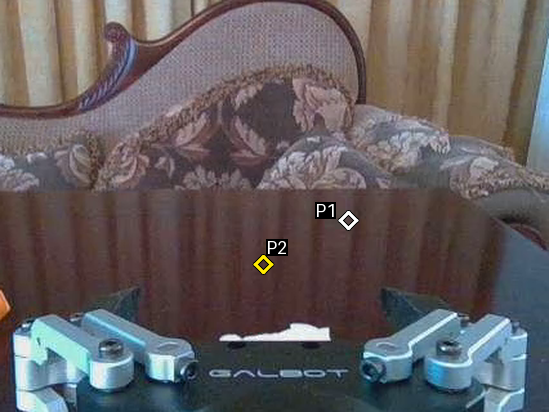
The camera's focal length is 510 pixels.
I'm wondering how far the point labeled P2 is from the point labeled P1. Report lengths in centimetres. ~11.3 cm
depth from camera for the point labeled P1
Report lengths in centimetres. Roughly 44.3 cm.
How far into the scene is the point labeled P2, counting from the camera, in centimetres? Estimated at 36.0 cm.
